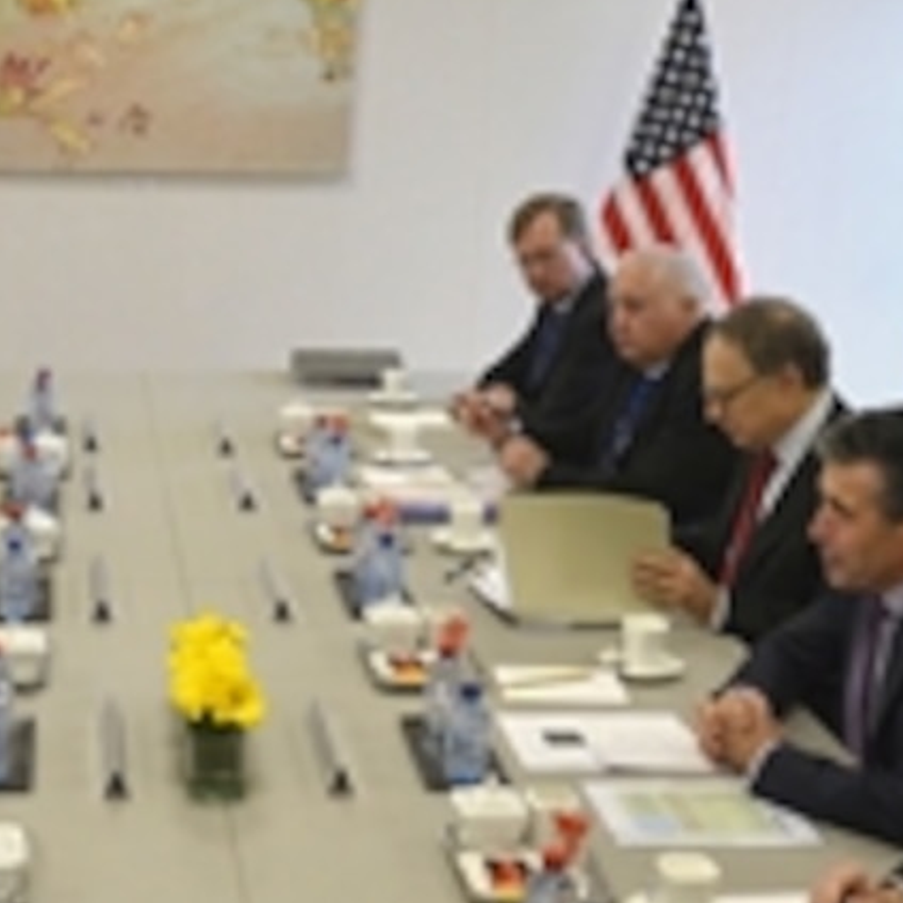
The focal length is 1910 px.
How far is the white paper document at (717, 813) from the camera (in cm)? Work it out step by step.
Endpoints: (599, 822), (812, 823)
True size ≈ 29.1 cm
Size in the image = √((812 - 599)² + (823 - 822)²) = 213 px
Distance = focal length · true size / size in the image = 1910 · 29.1 / 213 = 260.9 cm
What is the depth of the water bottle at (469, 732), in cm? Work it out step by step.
Endpoints: (464, 680), (467, 785)
True size ≈ 14.8 cm
Size in the image = √((467 - 464)² + (785 - 680)²) = 105 px
Distance = focal length · true size / size in the image = 1910 · 14.8 / 105 = 269.2 cm
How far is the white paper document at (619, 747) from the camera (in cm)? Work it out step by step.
Endpoints: (504, 741), (698, 741)
True size ≈ 28.8 cm
Size in the image = 698 - 504 = 194 px
Distance = focal length · true size / size in the image = 1910 · 28.8 / 194 = 283.5 cm
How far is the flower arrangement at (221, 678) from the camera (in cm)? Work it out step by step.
Endpoints: (215, 613), (215, 728)
True size ≈ 15.4 cm
Size in the image = 728 - 613 = 115 px
Distance = focal length · true size / size in the image = 1910 · 15.4 / 115 = 255.8 cm
